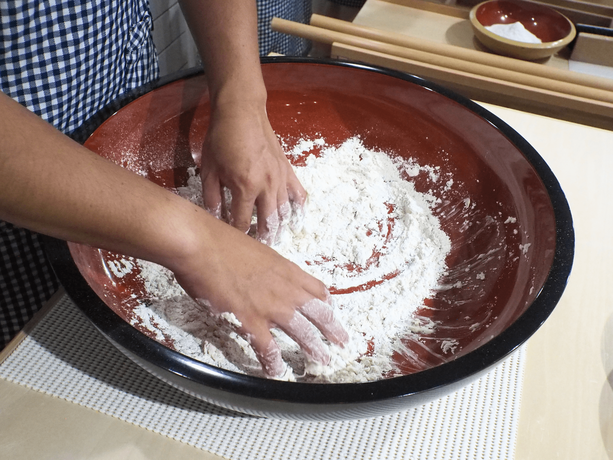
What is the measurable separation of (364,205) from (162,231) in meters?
0.41

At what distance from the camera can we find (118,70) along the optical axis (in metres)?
0.76

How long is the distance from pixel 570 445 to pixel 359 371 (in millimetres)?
236

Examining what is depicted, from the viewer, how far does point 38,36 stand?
0.62 m

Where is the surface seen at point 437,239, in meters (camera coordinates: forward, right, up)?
(0.72, 0.20, -0.01)

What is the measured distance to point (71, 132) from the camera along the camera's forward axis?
0.70 meters

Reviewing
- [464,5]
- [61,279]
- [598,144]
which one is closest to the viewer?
[61,279]

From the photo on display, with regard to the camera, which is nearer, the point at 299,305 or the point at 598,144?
the point at 299,305

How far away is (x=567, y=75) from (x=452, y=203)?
50 cm

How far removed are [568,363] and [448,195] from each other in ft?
0.96

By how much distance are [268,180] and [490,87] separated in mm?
701

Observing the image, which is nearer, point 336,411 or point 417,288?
point 336,411

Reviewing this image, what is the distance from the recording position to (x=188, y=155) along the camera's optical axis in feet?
2.52

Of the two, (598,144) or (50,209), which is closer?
(50,209)

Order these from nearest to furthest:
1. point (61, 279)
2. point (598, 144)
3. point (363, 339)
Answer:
point (61, 279), point (363, 339), point (598, 144)

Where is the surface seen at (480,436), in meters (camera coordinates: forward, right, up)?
(0.51, 0.19, -0.22)

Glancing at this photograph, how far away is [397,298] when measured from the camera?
0.65 metres

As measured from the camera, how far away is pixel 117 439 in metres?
0.48

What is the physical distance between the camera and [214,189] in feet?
2.21

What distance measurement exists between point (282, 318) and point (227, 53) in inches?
16.1

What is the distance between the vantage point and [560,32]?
4.32 feet

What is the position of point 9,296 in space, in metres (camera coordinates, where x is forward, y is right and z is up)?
(0.75, -0.47, -0.10)

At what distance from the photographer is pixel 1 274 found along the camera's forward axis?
2.36ft
